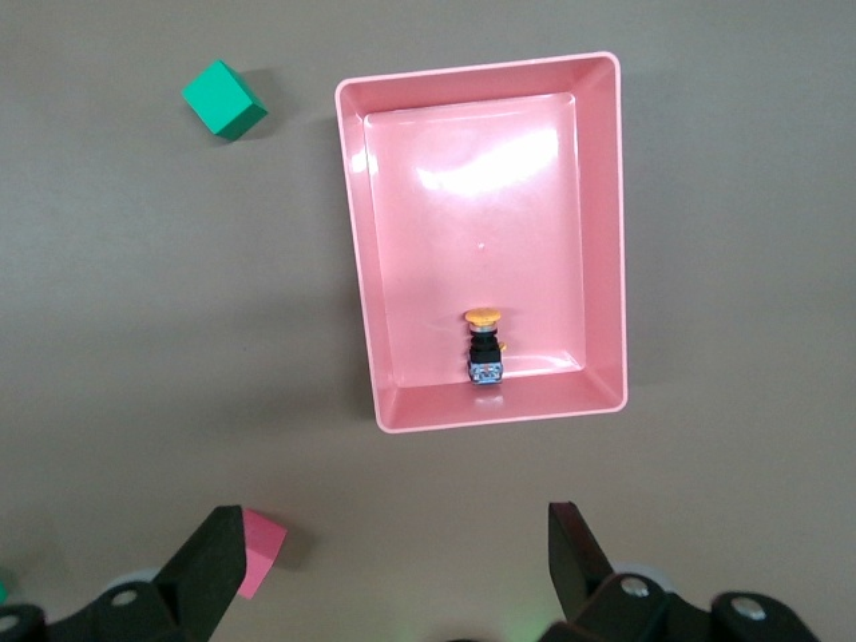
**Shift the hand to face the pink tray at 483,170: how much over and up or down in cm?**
You'd go 6.9 cm to the right and 17.4 cm up.

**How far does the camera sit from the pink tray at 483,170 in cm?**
Its depth is about 53.8 cm.

